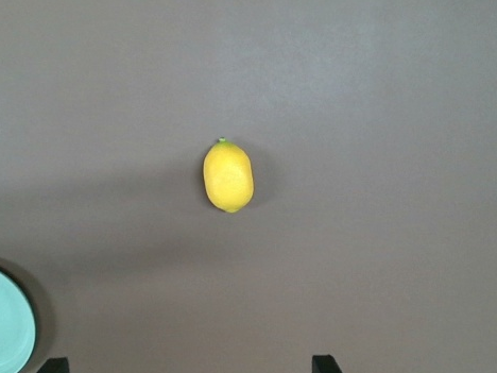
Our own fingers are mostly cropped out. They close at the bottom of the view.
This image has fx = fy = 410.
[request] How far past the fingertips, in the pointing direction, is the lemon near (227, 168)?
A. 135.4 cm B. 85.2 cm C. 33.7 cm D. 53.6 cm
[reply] C.
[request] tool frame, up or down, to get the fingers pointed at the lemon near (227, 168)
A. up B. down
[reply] A.
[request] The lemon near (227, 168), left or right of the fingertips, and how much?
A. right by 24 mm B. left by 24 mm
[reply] A.
